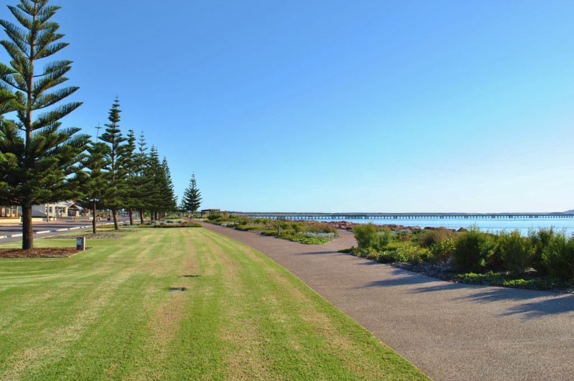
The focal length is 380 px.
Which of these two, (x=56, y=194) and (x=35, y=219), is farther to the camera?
(x=35, y=219)

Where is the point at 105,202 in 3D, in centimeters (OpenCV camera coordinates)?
(-1231, 83, 2600)

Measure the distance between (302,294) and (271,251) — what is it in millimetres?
7398

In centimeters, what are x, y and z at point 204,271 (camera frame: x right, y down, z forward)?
(-191, 188, 888)

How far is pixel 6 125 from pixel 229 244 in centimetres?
894

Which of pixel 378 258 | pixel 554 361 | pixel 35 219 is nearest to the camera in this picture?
pixel 554 361

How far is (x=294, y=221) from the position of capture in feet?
115

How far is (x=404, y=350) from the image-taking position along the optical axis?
13.2 ft

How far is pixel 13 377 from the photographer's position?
130 inches

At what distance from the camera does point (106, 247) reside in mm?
15008

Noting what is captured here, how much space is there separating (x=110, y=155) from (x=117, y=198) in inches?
143

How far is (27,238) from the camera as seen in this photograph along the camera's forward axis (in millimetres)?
12695

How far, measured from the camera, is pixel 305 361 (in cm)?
370

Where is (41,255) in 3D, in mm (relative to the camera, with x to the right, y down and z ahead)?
(-7538, 1977, 11781)

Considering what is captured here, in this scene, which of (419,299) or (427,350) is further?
(419,299)

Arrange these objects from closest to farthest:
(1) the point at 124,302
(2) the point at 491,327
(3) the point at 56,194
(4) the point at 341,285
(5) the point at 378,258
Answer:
(2) the point at 491,327 < (1) the point at 124,302 < (4) the point at 341,285 < (5) the point at 378,258 < (3) the point at 56,194

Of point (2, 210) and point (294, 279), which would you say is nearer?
point (294, 279)

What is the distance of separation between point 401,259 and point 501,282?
3.44 metres

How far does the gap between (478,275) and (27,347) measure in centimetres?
792

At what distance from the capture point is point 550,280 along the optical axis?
7094 millimetres

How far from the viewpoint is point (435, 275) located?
28.0ft

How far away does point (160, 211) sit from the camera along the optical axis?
194ft

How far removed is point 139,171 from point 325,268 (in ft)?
121
